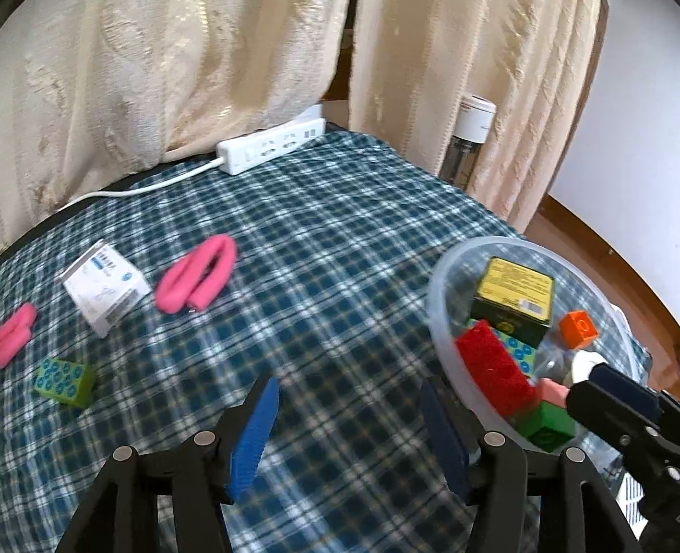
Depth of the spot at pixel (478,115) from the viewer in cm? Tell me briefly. 50.6 cm from the camera.
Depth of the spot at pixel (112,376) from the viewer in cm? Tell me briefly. 16.0 cm from the camera.
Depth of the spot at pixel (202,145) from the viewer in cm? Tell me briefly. 35.8 cm from the camera.
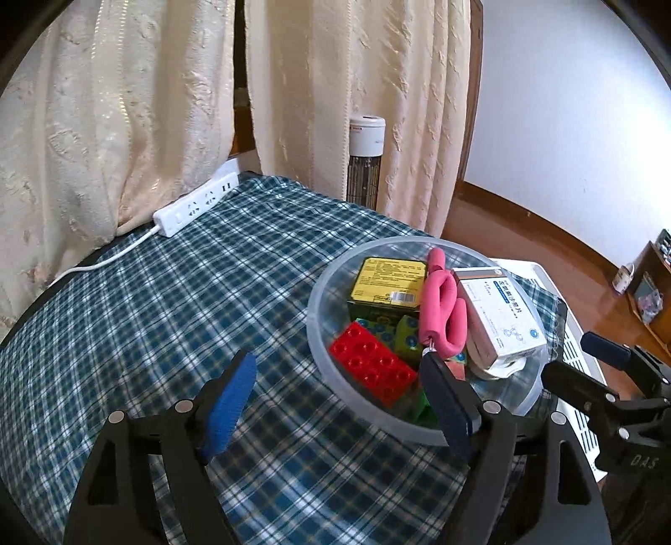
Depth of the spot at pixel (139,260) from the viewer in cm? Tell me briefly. 31.3 cm from the camera.
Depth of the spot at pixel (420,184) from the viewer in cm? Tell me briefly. 115.5 cm from the camera.
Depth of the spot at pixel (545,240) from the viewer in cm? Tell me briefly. 178.8 cm from the camera.
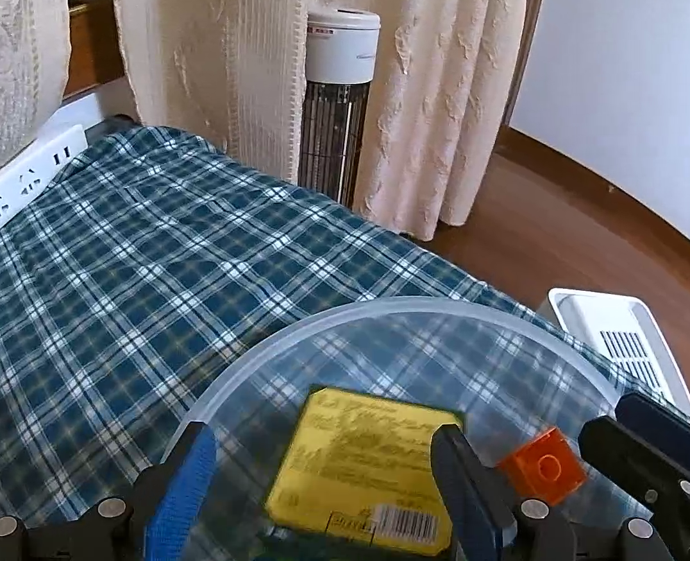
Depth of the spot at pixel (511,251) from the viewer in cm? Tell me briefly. 154.0 cm from the camera.
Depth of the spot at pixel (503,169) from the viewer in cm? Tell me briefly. 208.8 cm from the camera.
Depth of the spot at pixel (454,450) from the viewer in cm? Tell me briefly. 9.7 cm from the camera.
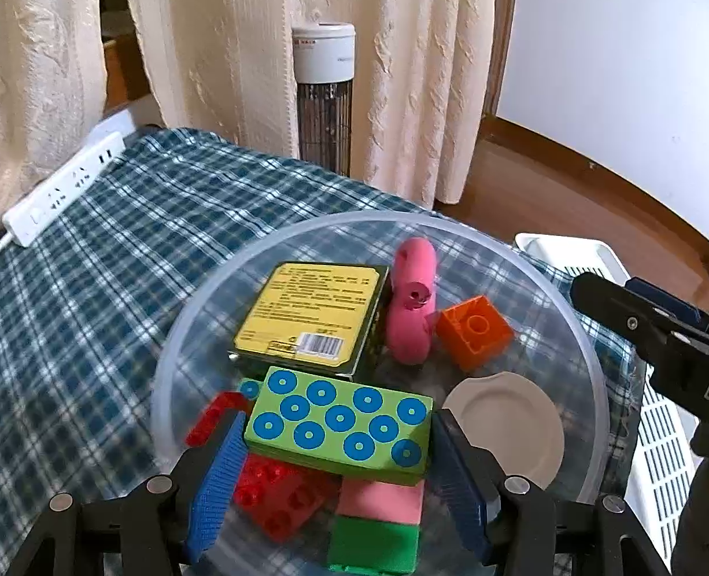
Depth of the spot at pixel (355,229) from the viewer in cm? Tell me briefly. 23.1 cm from the camera.
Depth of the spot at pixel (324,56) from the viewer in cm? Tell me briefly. 46.8 cm from the camera.
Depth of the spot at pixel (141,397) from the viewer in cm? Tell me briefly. 17.0 cm from the camera.
